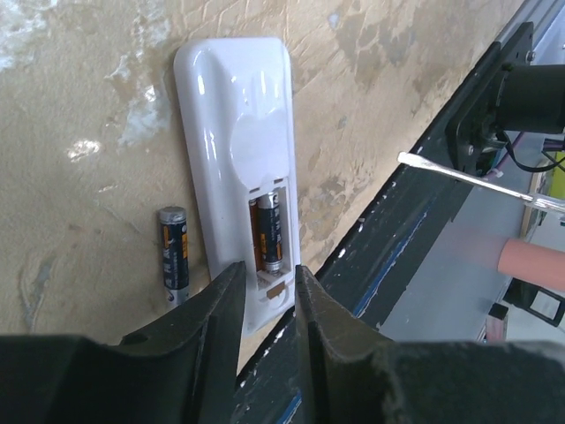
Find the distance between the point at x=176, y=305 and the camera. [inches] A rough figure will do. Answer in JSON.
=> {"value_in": 6}
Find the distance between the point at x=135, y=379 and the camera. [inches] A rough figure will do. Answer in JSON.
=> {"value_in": 2}
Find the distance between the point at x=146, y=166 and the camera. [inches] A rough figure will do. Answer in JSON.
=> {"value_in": 5}
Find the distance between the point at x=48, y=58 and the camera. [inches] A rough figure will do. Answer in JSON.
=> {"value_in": 4}
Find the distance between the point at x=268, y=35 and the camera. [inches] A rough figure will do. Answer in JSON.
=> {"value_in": 6}
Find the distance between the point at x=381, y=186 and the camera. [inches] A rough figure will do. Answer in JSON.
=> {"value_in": 10}
